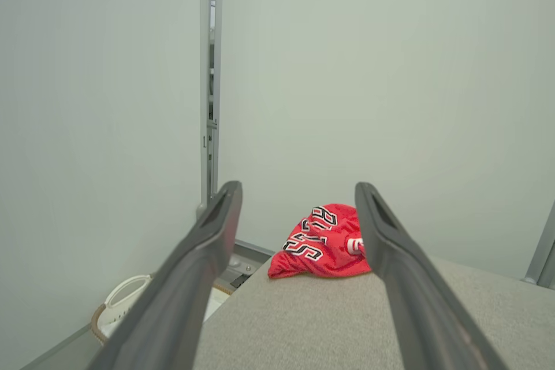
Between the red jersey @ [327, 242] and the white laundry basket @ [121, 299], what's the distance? 21.5 inches
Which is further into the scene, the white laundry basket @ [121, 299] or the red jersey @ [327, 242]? the white laundry basket
